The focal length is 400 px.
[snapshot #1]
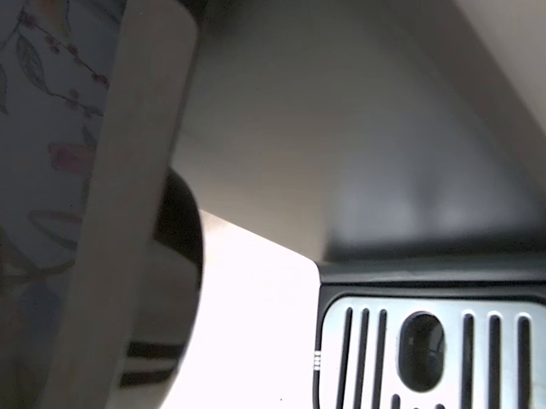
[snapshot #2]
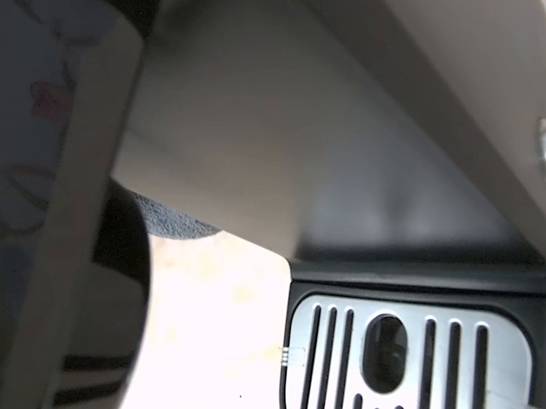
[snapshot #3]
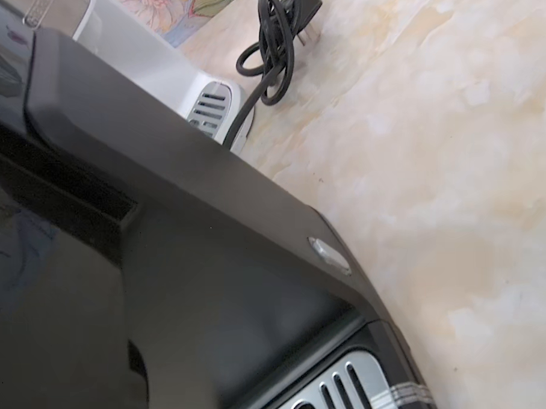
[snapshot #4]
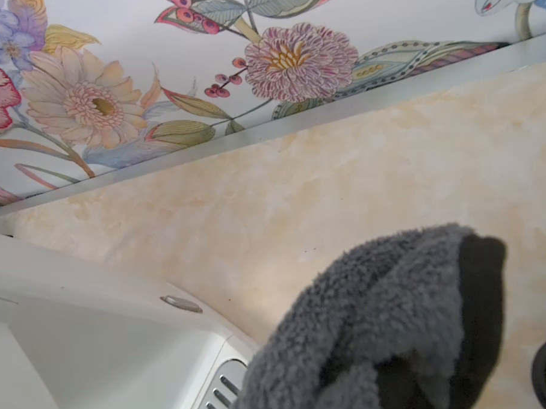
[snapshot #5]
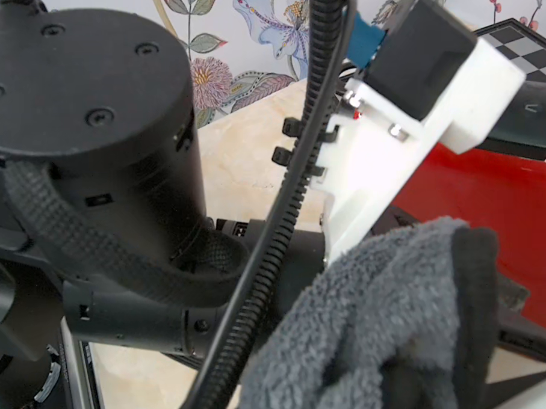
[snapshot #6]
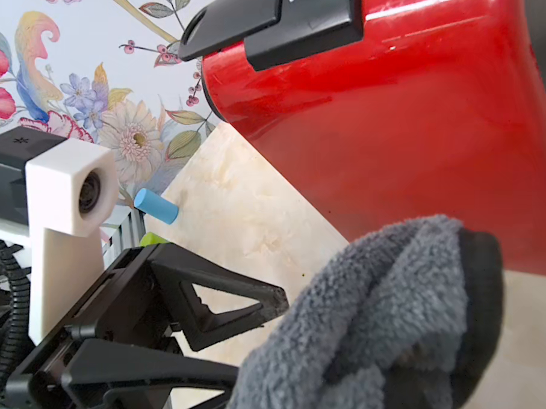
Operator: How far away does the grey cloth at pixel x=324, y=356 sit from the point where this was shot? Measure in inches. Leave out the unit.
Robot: 3.0
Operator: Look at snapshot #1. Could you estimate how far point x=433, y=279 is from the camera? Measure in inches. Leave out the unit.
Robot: 6.3
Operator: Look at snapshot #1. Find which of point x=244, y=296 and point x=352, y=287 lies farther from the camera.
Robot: point x=244, y=296
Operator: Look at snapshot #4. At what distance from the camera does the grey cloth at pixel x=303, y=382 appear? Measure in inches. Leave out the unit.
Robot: 2.8
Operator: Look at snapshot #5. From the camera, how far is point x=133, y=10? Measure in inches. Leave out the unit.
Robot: 22.6
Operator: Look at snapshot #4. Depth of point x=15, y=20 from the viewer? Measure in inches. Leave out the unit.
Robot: 11.7
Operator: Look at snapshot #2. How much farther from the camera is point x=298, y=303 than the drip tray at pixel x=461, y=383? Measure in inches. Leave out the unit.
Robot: 2.3
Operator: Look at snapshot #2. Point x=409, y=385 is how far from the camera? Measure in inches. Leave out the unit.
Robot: 5.8
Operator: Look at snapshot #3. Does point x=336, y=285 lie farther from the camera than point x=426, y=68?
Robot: no
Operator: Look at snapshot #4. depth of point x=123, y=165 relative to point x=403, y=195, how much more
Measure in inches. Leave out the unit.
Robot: 7.7
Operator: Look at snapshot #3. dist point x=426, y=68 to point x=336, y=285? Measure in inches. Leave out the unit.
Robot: 6.6
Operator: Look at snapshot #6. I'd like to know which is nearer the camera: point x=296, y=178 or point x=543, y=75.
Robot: point x=543, y=75
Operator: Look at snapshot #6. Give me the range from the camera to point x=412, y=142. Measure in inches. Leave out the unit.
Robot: 7.7
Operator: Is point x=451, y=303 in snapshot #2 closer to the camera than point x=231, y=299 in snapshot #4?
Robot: yes
